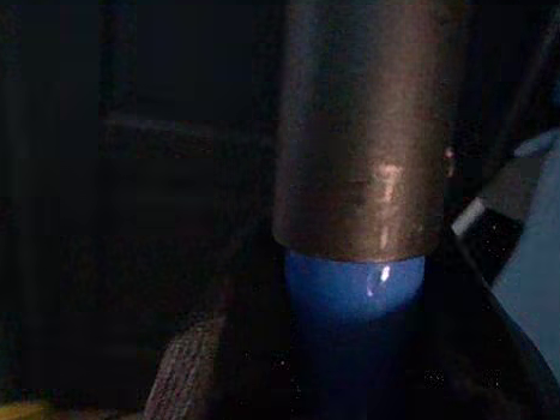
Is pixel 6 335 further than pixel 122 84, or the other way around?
pixel 6 335

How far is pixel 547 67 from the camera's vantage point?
2.300 ft

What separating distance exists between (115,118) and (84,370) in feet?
1.660

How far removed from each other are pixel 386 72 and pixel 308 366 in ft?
0.132

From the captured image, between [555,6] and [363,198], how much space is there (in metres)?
0.751

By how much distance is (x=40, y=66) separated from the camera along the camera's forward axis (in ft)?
1.880

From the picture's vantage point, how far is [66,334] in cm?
83.7

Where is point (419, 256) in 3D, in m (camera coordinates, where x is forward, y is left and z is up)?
(0.063, -0.018, -0.006)

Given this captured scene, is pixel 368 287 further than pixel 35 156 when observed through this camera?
No

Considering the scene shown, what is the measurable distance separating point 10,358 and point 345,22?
3.154 feet

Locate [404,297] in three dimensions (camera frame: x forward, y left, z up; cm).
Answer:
(6.3, -1.6, -1.1)

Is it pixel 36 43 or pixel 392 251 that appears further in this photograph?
pixel 36 43

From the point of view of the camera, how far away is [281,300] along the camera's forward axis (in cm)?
6.6

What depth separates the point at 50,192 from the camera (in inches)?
26.37

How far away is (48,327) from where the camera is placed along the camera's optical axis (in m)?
0.821

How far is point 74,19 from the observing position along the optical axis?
550 millimetres

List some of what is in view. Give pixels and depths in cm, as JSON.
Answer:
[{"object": "grey sleeve", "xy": [368, 96], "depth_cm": 5.6}]

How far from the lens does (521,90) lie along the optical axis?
0.713 metres
